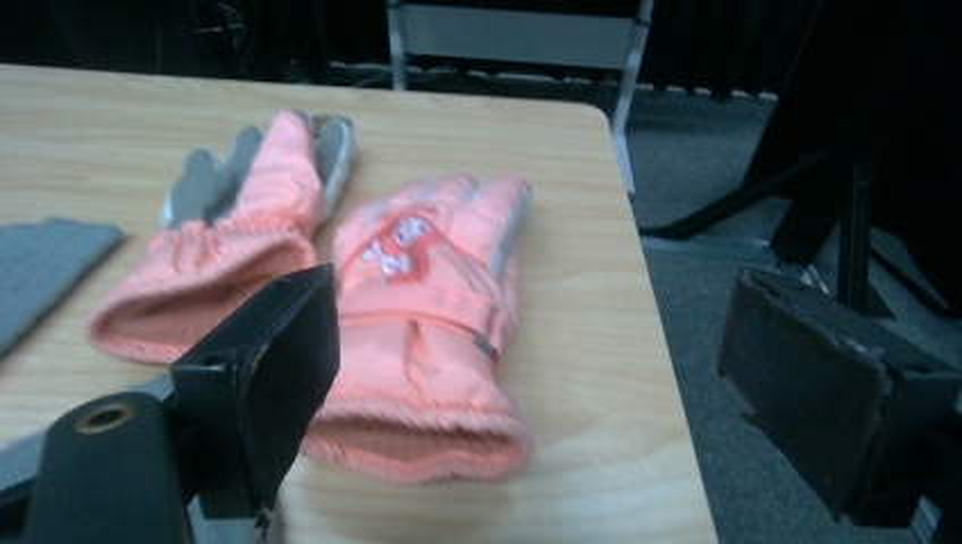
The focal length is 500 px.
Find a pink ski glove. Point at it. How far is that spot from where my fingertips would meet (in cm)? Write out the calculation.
Where the fingertips would meet: pixel (519, 300), depth ~ 11.2 cm
Pink ski glove: pixel (209, 264), depth ~ 21.9 cm
Forward = object depth - fingertip depth = 21.9 - 11.2 = 10.7 cm
Right of the fingertips ~ -12.9 cm
Down from the fingertips ~ -1.0 cm
Distance = sqrt(forward**2 + right**2 + down**2) = sqrt(10.7**2 + (-12.9)**2 + (-1.0)**2) = 16.8 cm
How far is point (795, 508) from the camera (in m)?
0.778
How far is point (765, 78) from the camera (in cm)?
197.6
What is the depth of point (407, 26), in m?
1.555
